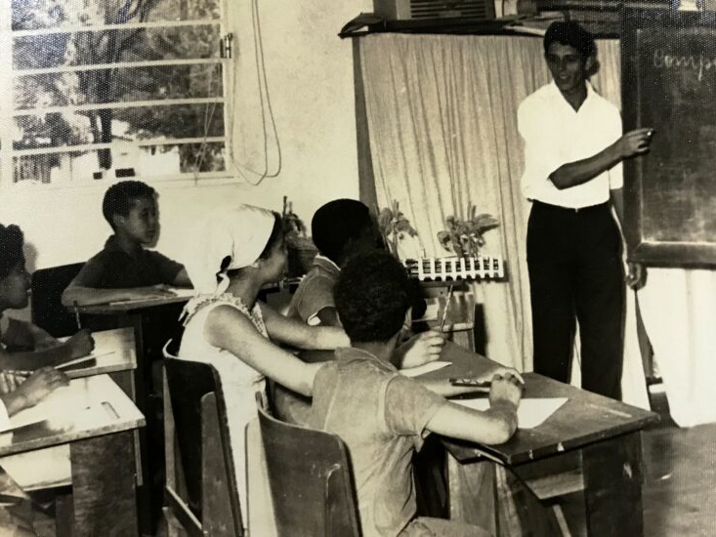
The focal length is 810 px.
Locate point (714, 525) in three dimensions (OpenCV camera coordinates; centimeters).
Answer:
(112, 81, 254)

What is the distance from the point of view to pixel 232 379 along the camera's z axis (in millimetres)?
2405

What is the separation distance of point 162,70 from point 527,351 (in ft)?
5.67

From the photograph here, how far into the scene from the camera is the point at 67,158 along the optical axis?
2.52m

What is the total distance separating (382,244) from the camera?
9.89 feet

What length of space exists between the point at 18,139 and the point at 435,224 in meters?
1.46

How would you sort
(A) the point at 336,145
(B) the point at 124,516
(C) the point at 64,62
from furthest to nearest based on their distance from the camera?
(A) the point at 336,145
(C) the point at 64,62
(B) the point at 124,516

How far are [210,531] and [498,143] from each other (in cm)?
174

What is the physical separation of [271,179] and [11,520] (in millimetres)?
1382

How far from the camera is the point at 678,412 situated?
328 centimetres

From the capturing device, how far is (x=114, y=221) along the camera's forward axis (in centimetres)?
262

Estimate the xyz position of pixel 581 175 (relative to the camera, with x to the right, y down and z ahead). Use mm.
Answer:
(828, -345, 3009)

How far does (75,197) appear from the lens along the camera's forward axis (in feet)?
8.34

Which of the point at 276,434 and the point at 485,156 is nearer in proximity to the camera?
the point at 276,434

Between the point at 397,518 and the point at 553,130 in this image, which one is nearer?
the point at 397,518

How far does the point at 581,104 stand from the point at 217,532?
1.98 meters

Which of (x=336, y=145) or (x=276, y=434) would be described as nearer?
(x=276, y=434)

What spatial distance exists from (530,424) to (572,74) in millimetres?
1734

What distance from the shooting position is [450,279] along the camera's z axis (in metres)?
3.05

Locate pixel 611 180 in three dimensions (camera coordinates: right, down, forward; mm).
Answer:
(948, -330, 3035)

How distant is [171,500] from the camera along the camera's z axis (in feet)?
7.88

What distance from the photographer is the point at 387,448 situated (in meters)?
1.64

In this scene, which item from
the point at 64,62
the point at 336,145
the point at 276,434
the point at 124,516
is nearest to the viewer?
the point at 276,434
